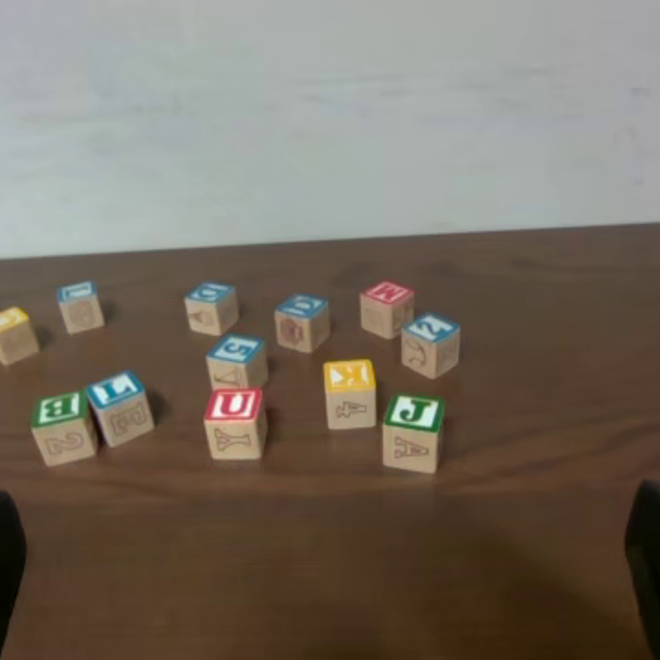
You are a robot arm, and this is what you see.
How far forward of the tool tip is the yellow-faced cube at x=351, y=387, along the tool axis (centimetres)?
Roughly 23.5 cm.
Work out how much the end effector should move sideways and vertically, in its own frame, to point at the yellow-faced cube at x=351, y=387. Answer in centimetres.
It's 2.0 cm right and 10.8 cm down in the gripper's frame.
